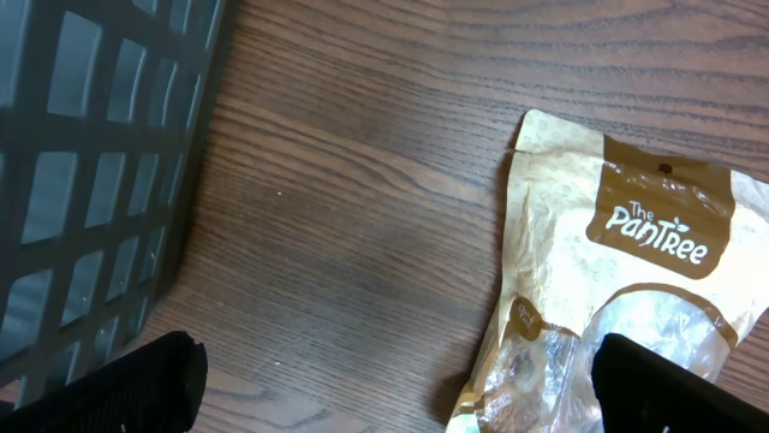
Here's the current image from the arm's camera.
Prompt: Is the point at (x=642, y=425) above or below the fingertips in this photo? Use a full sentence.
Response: The point at (x=642, y=425) appears below the fingertips in the photo.

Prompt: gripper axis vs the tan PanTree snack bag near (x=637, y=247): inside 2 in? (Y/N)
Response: N

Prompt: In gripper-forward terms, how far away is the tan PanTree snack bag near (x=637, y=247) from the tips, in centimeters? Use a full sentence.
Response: Measured along the approach axis, the fingertips are short of the tan PanTree snack bag near (x=637, y=247) by 9.8 cm.

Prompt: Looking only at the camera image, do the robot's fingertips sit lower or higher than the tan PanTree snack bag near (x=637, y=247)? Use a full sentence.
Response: The robot's fingertips are lower in the camera image.

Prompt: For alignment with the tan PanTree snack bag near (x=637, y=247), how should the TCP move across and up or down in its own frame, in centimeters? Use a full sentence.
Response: To line the gripper up with the tan PanTree snack bag near (x=637, y=247) in its own frame, it should move 12.7 cm to the right and 2.7 cm down.

